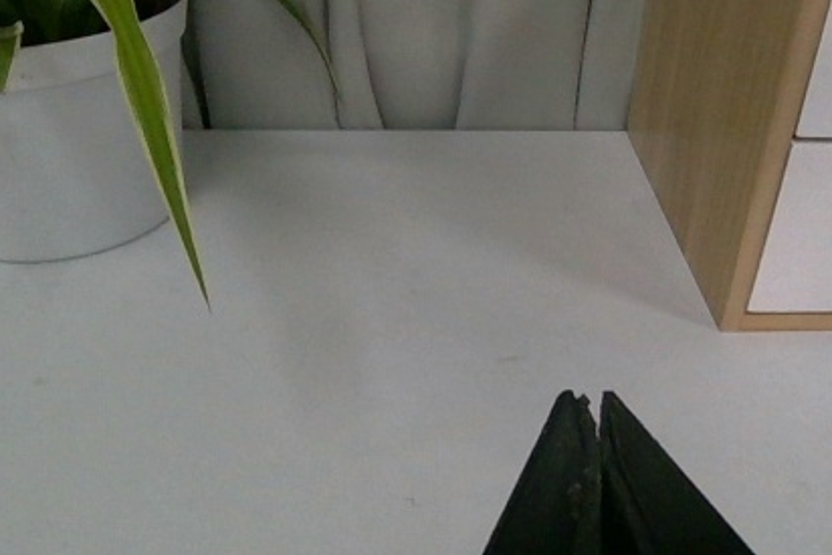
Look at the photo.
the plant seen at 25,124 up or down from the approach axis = down
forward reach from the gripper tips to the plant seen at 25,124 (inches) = 12
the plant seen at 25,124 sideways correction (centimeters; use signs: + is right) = -25
